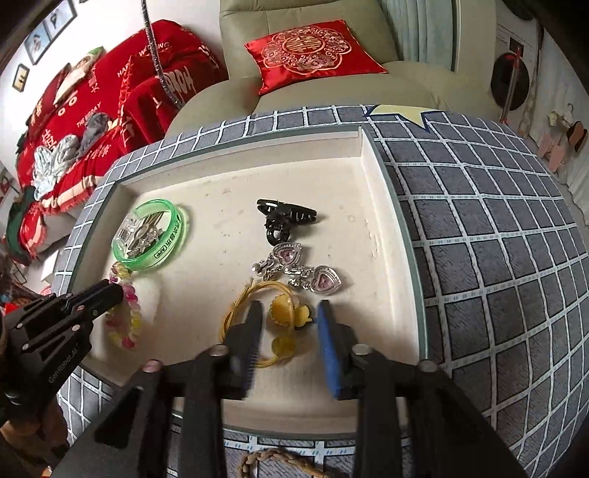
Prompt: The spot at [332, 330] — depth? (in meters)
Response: 0.089 m

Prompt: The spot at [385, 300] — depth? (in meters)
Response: 0.126 m

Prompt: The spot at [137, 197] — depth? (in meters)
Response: 0.234 m

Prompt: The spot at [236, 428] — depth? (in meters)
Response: 0.079 m

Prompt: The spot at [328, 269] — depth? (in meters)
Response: 0.139 m

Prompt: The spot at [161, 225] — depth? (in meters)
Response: 0.197 m

